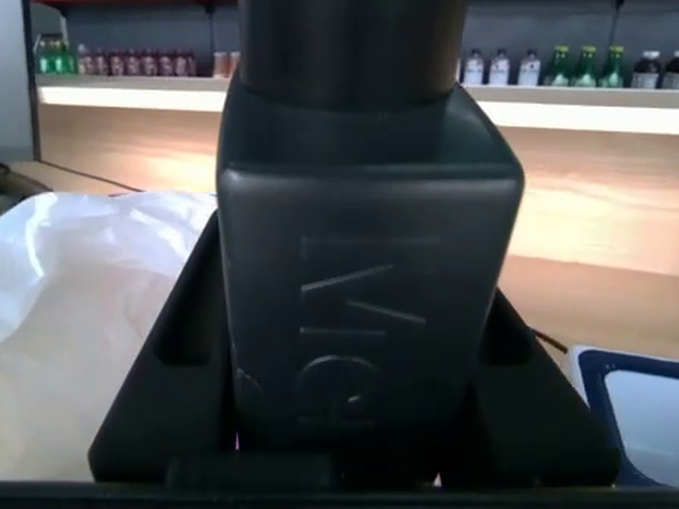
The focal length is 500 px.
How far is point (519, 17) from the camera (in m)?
1.718
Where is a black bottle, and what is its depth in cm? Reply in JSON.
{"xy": [371, 171], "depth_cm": 5.5}
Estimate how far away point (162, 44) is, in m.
2.066
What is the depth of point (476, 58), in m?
1.724
